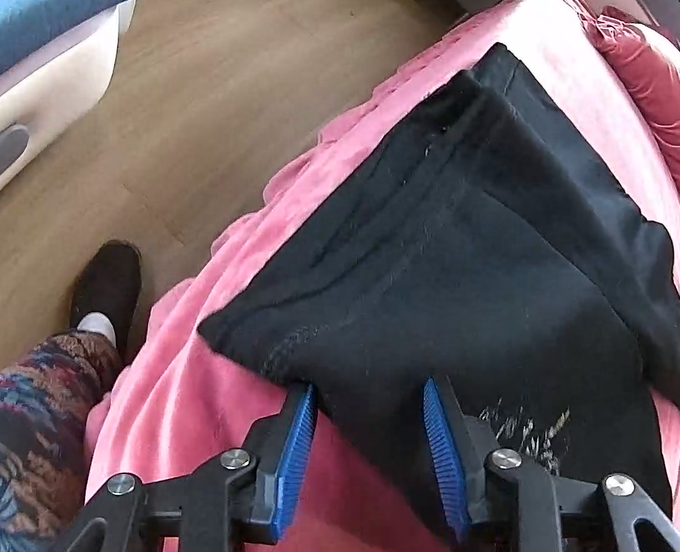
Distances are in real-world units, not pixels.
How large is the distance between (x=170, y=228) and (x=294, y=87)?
418mm

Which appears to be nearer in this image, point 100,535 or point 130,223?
point 100,535

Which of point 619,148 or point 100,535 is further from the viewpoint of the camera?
point 619,148

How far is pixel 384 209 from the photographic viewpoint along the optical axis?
152 mm

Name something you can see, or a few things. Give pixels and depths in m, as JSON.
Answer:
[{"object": "pink blanket", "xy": [229, 408], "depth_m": 0.117}, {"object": "black pants", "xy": [480, 244], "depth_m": 0.158}, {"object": "wooden floor", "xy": [204, 80], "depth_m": 0.658}]

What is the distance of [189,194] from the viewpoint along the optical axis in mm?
598

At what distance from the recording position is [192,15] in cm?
67.9

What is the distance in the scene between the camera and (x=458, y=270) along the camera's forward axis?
0.488 ft

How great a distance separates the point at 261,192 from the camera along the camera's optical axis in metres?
0.666

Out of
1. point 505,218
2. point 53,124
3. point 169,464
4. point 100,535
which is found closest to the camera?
point 100,535

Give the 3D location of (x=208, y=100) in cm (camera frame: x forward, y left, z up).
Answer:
(65.3, 25.3, 33.1)

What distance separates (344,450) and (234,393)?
4.3 cm

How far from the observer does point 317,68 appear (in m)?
0.813

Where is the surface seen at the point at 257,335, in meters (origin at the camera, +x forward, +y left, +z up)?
(0.120, 0.026, -0.019)

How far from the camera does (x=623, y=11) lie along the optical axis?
2.970 ft

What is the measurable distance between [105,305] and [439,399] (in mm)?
480

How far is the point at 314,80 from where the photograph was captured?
31.42 inches
